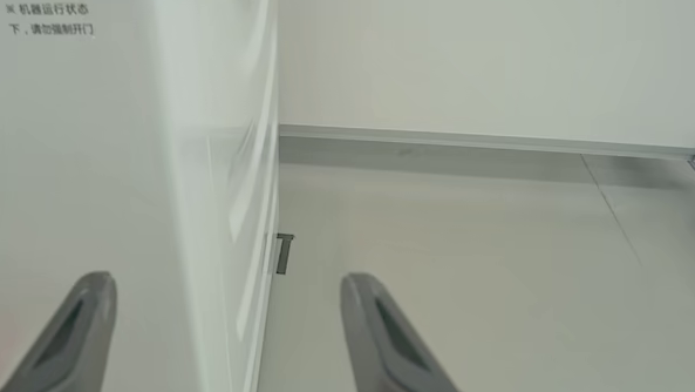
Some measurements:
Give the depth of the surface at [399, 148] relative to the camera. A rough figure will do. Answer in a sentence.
Looking through the camera, the surface at [399, 148] is about 39 in away.

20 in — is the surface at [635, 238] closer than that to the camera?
No

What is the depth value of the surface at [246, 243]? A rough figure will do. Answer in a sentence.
The surface at [246, 243] lies at roughly 16 in from the camera.

